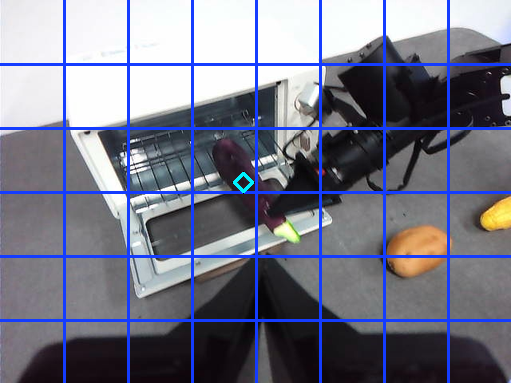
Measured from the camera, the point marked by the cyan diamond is 51 cm away.
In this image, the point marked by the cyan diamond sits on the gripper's left.
